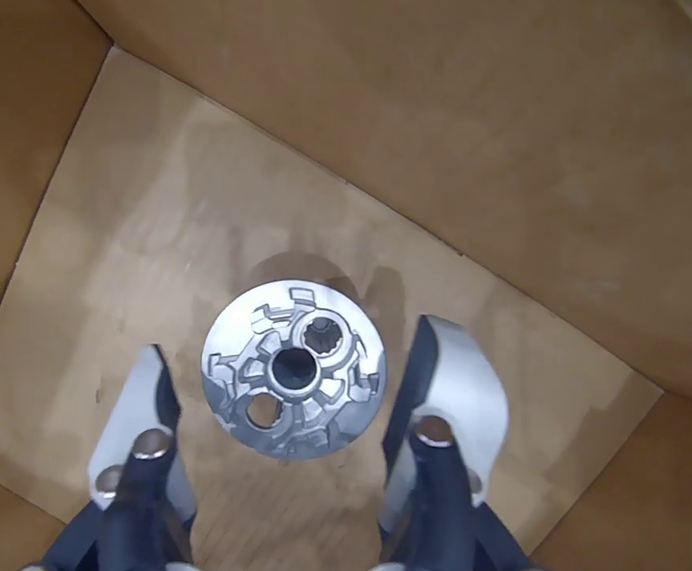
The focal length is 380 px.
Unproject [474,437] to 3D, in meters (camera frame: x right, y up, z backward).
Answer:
(0.028, -0.034, -0.084)

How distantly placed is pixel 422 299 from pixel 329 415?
7.2 cm

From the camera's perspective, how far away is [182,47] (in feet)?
0.415

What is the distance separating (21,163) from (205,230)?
75mm

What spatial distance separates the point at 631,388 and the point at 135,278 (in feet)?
0.744

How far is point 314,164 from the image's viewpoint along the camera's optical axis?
6.53 inches

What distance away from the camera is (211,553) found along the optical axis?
17.1 cm

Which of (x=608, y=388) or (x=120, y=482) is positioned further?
(x=608, y=388)

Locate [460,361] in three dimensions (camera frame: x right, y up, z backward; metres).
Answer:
(0.028, -0.020, -0.097)

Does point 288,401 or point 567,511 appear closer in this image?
point 288,401

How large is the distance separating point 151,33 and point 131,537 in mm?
149

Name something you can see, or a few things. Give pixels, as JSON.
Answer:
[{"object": "box", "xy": [441, 64]}]

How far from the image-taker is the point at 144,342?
0.166 metres

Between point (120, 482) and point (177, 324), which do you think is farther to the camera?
point (177, 324)

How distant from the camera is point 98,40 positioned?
0.152m

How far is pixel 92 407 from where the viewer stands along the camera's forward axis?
6.56 inches

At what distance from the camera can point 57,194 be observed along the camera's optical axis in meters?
0.161

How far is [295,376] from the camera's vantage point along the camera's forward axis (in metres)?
0.120
